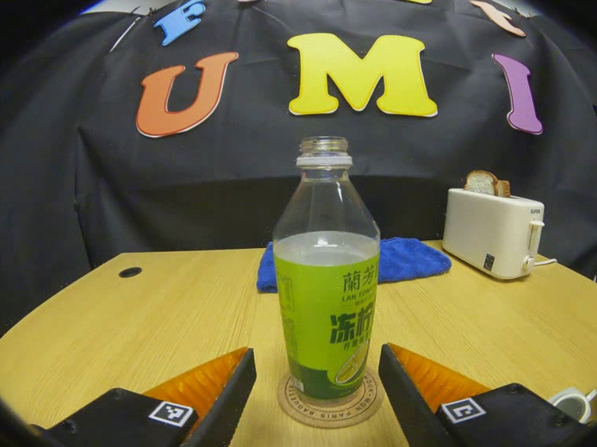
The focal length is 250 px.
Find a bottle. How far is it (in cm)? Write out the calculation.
Pixel: (326, 232)
Endpoints: (275, 268), (377, 268)
Span in the image = 377 - 275 = 102 px
Actual span ≈ 5.4 cm
Depth = focal length · actual span / span in the image = 250 · 5.4 / 102 = 13.2 cm
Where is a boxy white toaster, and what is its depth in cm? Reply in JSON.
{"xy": [492, 223], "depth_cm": 33.7}
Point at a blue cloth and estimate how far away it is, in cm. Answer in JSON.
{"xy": [412, 260], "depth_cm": 40.3}
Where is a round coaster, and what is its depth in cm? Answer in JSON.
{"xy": [326, 414], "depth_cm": 15.2}
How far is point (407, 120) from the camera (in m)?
0.460
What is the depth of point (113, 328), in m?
0.248
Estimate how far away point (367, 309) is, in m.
0.137
